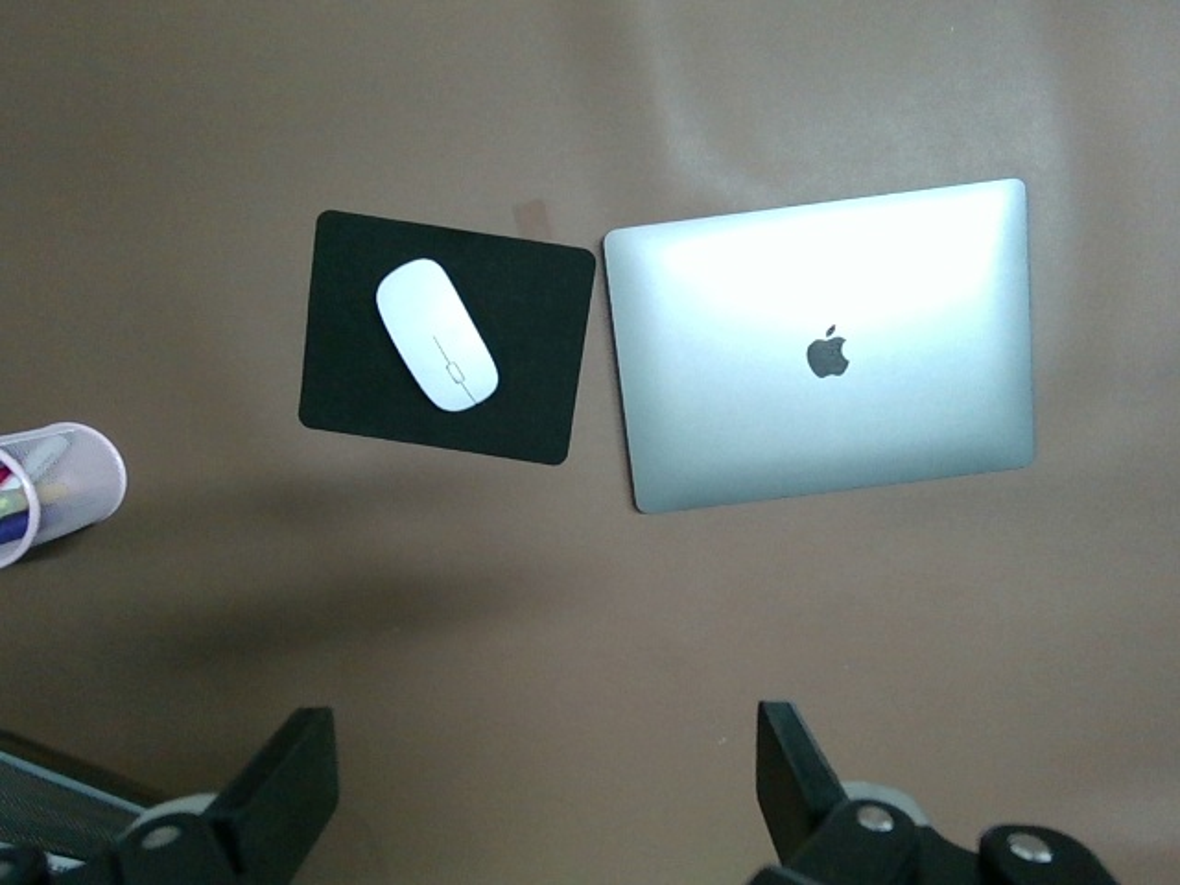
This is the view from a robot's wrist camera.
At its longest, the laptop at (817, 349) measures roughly 11.9 inches.
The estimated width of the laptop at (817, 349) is 8.3 inches.
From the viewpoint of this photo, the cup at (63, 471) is 19.7 inches away.
